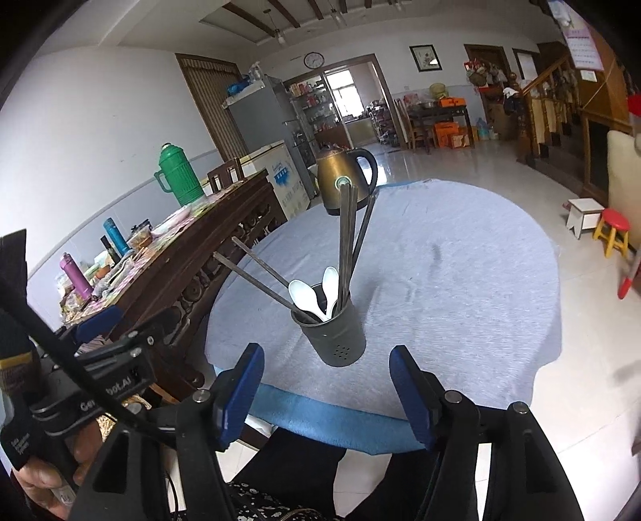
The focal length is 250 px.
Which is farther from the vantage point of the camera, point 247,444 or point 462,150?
point 462,150

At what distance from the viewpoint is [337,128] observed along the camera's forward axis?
157.17 inches

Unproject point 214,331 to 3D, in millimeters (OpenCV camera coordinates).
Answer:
(-255, 114, 527)

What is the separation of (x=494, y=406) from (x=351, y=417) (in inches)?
7.10

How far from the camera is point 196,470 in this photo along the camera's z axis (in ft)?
0.16

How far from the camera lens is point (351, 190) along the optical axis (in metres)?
0.27

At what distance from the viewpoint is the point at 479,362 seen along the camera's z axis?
265mm

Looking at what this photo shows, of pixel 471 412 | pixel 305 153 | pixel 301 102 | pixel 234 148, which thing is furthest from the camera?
pixel 301 102

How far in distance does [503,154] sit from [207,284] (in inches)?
156.11

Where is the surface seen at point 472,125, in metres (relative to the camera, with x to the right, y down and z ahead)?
(2.836, -3.001, 3.347)

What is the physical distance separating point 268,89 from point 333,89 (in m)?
2.16

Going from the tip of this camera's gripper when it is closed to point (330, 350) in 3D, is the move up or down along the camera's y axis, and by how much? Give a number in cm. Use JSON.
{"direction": "down", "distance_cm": 5.5}

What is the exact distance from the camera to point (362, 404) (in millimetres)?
284

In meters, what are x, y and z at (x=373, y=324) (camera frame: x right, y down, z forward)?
(0.079, 0.067, 0.390)

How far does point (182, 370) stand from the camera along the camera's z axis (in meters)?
0.52

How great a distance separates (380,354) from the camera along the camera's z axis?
33.8 cm

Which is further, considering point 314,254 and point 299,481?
point 314,254

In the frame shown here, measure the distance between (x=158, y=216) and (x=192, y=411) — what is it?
1.91 metres

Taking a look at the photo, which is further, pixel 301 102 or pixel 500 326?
pixel 301 102

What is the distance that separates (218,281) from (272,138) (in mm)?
2685

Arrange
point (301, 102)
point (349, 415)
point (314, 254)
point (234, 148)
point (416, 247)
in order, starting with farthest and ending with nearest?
point (301, 102), point (234, 148), point (314, 254), point (416, 247), point (349, 415)

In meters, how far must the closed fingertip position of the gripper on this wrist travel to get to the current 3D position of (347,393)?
0.21

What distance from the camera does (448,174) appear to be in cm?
241.1

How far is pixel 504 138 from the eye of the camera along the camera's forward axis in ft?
9.98

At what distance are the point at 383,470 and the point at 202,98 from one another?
3.45 meters

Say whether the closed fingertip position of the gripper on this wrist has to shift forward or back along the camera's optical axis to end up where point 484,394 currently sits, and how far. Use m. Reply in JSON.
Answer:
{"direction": "forward", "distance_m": 0.099}

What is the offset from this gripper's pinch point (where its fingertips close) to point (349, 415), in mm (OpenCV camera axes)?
(31, 132, 148)
